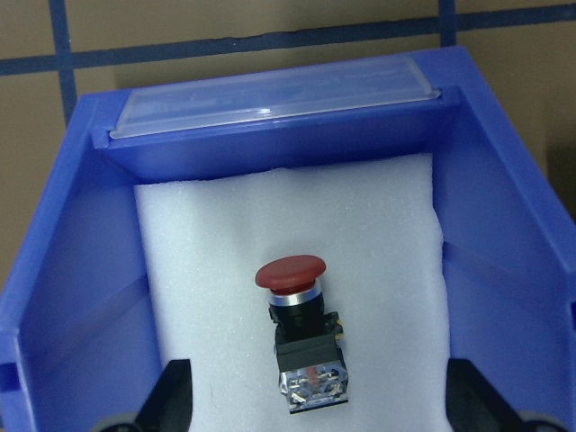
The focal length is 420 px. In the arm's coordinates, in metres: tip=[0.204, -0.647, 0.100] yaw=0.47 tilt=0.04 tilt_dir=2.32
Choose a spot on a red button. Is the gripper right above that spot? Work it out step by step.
Red button: at (291, 274)
Where the gripper would land: (316, 319)
Offset right in the picture: about -0.013 m
Offset up in the picture: about 0.026 m
Picture right, in the arm's axes = (cos(yaw), sin(yaw)) = (cos(0.47), sin(0.47)) = (0.892, 0.453)
Picture up, in the arm's axes = (-sin(yaw), cos(yaw)) = (-0.453, 0.892)
Move = offset right * picture right + offset up * picture up = -0.013 * (0.892, 0.453) + 0.026 * (-0.453, 0.892) = (-0.023, 0.017) m
New position = tip + move = (0.204, -0.647) + (-0.023, 0.017) = (0.181, -0.630) m
Distance to move = sqrt((-0.023)^2 + 0.017^2) = 0.029 m
Lined up (within 0.02 m)? 0.029 >= 0.02, so no
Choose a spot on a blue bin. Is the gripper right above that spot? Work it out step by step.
Blue bin: at (81, 359)
Where the gripper would land: (316, 319)
Offset right in the picture: about -0.100 m
Offset up in the picture: about 0.000 m
Picture right, in the arm's axes = (cos(yaw), sin(yaw)) = (cos(0.47), sin(0.47)) = (0.892, 0.453)
Picture up, in the arm's axes = (-sin(yaw), cos(yaw)) = (-0.453, 0.892)
Move = offset right * picture right + offset up * picture up = -0.100 * (0.892, 0.453) + 0.000 * (-0.453, 0.892) = (-0.089, -0.045) m
New position = tip + move = (0.204, -0.647) + (-0.089, -0.045) = (0.115, -0.692) m
Distance to move = sqrt((-0.089)^2 + (-0.045)^2) = 0.100 m
Lined up (within 0.02 m)? 0.100 >= 0.02, so no
